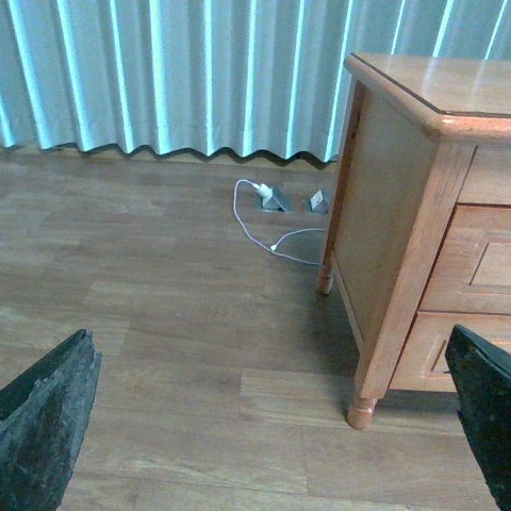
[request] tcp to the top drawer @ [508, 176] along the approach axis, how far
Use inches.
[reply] 13.2 in
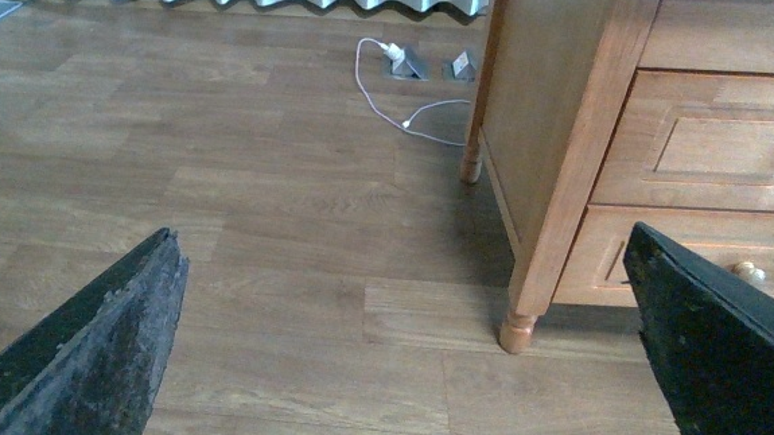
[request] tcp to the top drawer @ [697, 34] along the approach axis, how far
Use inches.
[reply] 13.2 in
